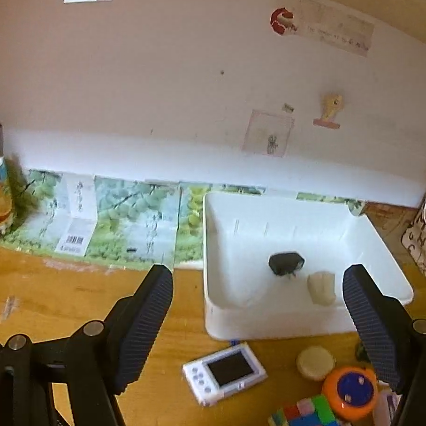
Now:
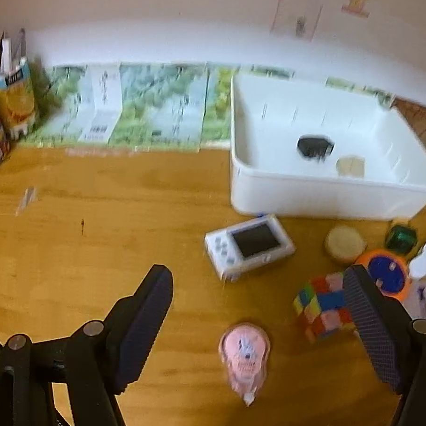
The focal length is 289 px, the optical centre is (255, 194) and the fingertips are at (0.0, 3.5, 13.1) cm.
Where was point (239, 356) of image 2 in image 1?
out of view
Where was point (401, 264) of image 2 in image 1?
[370, 376]
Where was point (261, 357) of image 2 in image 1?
out of view
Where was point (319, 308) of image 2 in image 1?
out of view
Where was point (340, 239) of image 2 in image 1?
[311, 359]
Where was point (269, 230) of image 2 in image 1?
[242, 358]
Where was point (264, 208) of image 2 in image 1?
[237, 333]
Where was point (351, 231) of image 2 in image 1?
[321, 350]
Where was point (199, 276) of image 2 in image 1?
[179, 400]
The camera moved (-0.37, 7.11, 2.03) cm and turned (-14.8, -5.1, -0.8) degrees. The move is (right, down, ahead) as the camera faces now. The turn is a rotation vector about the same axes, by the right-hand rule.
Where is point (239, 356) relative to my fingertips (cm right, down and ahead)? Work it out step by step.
In image 1: out of view, so can't triangulate
Depth by eye: about 23.2 cm
Right of the camera: about -1.4 cm
Down from the camera: about 14.7 cm
From the fingertips = (right, down, depth) - fingertips = (-1.4, 14.7, 23.2) - (0.0, 3.5, 13.1) = (-1.4, 11.2, 10.1) cm
Between the fingers? no
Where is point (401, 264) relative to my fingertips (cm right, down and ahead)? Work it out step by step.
In image 1: (370, 376)
Lens distortion: too large to triangulate
Depth by eye: about 30.8 cm
Right of the camera: about 17.6 cm
Down from the camera: about 8.4 cm
From the fingertips = (right, down, depth) - fingertips = (17.6, 8.4, 30.8) - (0.0, 3.5, 13.1) = (17.6, 4.9, 17.7) cm
Between the fingers? no
